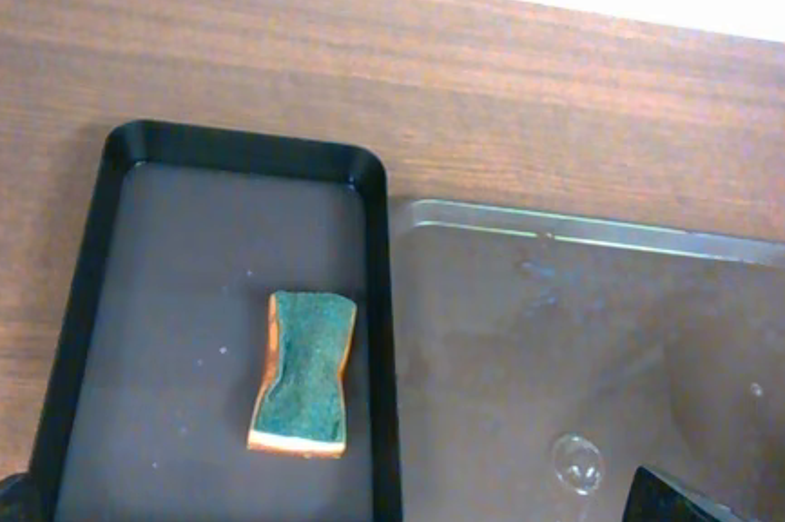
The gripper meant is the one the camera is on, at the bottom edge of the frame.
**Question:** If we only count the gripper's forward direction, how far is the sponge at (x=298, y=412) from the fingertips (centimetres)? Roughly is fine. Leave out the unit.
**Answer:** 20

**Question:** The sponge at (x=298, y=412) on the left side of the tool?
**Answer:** yes

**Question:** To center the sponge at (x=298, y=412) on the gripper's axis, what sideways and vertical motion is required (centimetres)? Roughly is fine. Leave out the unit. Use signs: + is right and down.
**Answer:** [-2, 13]

